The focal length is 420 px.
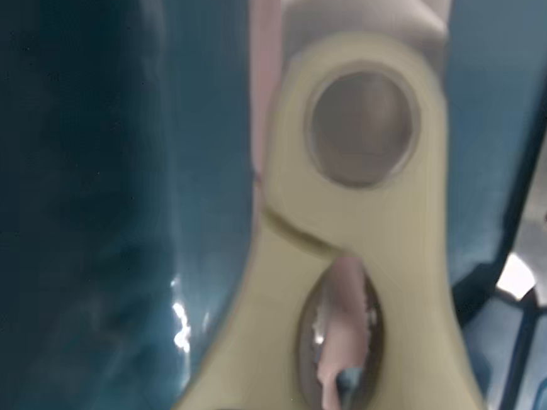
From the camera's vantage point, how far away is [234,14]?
0.350 feet

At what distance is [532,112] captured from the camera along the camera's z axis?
3.55 inches

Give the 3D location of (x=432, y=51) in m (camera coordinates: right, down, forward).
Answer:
(0.036, -0.031, 0.093)

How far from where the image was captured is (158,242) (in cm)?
12.7

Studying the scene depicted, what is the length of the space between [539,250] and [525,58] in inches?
1.69

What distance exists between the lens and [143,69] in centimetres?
11.2

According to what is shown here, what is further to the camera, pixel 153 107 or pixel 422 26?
pixel 153 107

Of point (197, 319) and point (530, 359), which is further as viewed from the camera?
point (197, 319)

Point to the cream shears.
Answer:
(361, 274)

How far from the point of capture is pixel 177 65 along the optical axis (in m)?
0.113

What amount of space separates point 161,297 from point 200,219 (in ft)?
0.087

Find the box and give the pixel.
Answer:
(45,197)

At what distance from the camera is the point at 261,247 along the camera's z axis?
0.065 m

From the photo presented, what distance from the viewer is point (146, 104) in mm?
114

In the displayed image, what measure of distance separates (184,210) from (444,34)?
0.260 ft

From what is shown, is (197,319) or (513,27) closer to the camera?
(513,27)

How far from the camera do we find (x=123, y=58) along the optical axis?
109 mm

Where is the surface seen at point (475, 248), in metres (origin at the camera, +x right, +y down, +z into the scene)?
(0.052, 0.011, 0.103)
